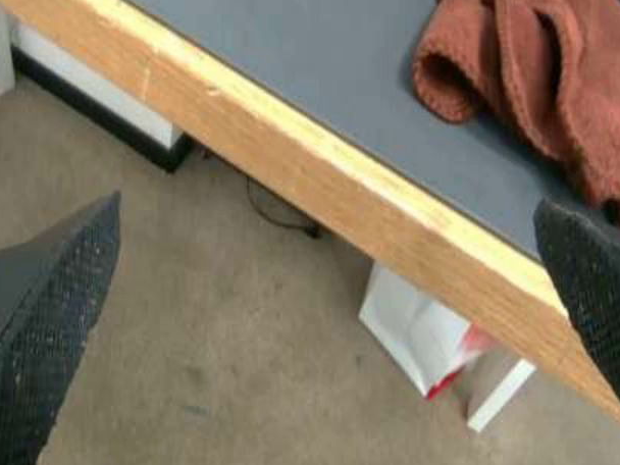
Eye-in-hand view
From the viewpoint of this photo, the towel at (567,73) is 195 mm away.
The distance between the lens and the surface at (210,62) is 173 mm.
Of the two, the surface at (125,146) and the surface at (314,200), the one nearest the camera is the surface at (314,200).
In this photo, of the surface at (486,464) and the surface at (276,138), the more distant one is the surface at (486,464).
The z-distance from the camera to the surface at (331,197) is 171 mm.
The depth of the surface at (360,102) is 187 mm.
